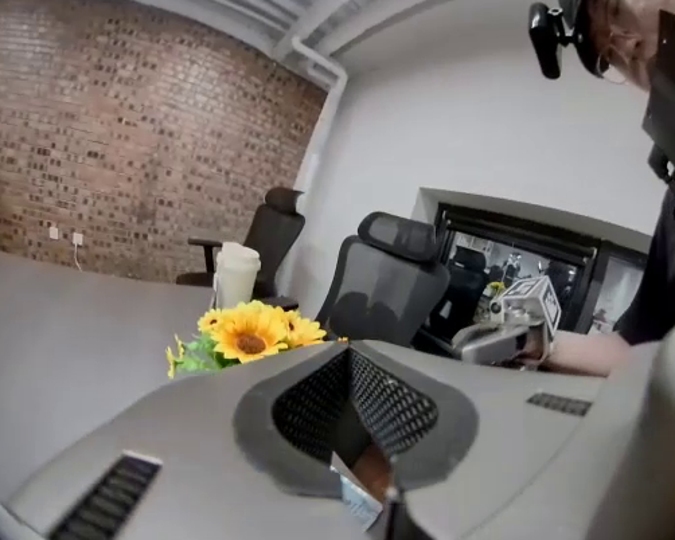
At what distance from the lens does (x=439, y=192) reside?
3.133ft

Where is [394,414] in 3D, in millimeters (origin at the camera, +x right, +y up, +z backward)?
(23, -61, -75)

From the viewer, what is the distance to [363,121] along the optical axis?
1.395m

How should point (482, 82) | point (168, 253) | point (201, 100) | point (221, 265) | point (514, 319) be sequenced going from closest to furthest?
1. point (514, 319)
2. point (221, 265)
3. point (482, 82)
4. point (201, 100)
5. point (168, 253)

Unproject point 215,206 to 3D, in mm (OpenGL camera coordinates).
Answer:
(-1070, 527, -1566)

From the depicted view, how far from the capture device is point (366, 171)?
52.40 inches

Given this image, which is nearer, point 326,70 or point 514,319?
point 514,319

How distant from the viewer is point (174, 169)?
4.103 ft

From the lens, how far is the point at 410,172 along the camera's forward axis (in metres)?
1.050

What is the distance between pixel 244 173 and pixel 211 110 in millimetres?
613

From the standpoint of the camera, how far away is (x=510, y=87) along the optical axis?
0.561 m

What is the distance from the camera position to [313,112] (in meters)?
1.684

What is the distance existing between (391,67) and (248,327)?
2083 mm

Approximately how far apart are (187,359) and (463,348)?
33.1cm

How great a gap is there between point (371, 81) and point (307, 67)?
604 millimetres

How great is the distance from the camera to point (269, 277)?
1.223 metres

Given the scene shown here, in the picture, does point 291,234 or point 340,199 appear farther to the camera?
point 340,199

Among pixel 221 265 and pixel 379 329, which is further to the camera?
pixel 379 329

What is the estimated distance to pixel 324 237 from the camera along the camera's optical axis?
1643 mm

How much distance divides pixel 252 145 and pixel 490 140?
5.878 ft

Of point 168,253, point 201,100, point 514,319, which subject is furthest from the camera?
point 168,253

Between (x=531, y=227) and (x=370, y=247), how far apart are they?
818 millimetres

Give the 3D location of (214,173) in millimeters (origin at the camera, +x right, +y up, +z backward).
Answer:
(-1058, 780, -1451)
